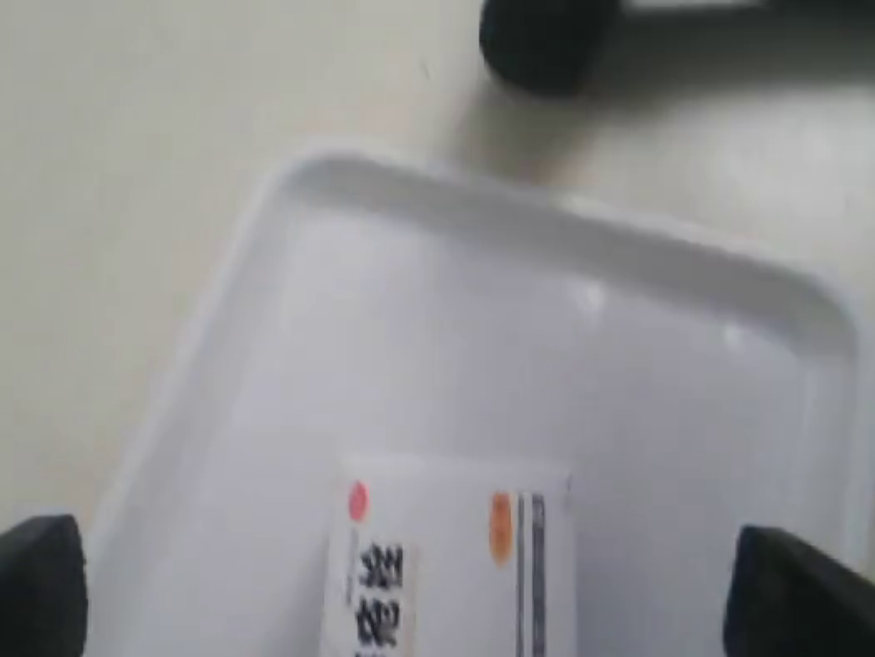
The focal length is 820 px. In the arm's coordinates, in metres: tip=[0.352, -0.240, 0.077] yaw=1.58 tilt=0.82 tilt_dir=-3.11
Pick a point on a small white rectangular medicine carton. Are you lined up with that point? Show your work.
Small white rectangular medicine carton: at (446, 632)
Where the gripper would land if it went straight down: (422, 635)
Gap right in the image ≈ 0.005 m
Gap up in the image ≈ 0.000 m
Image right, in the arm's axes = (cos(yaw), sin(yaw)) = (cos(1.58), sin(1.58)) = (-0.009, 1.000)
Image up, in the arm's axes = (-sin(yaw), cos(yaw)) = (-1.000, -0.009)
Move = gap right × image right + gap up × image up = 0.005 × (-0.009, 1.000) + 0.000 × (-1.000, -0.009) = (0.000, 0.005) m
Target = tip + move = (0.352, -0.240) + (0.000, 0.005) = (0.352, -0.235) m
Length of the move = √(0.000² + 0.005²) = 0.005 m
Lined up (within 0.02 m)? 0.005 < 0.02, so yes
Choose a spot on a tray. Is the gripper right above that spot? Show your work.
Tray: at (812, 383)
Where the gripper would land if it went straight down: (422, 635)
Gap right in the image ≈ 0.111 m
Gap up in the image ≈ 0.074 m
Image right, in the arm's axes = (cos(yaw), sin(yaw)) = (cos(1.58), sin(1.58)) = (-0.009, 1.000)
Image up, in the arm's axes = (-sin(yaw), cos(yaw)) = (-1.000, -0.009)
Move = gap right × image right + gap up × image up = 0.111 × (-0.009, 1.000) + 0.074 × (-1.000, -0.009) = (-0.075, 0.110) m
Target = tip + move = (0.352, -0.240) + (-0.075, 0.110) = (0.277, -0.130) m
Length of the move = √((-0.075)² + 0.110²) = 0.133 m
Lined up (within 0.02 m)? 0.133 ≥ 0.02, so no
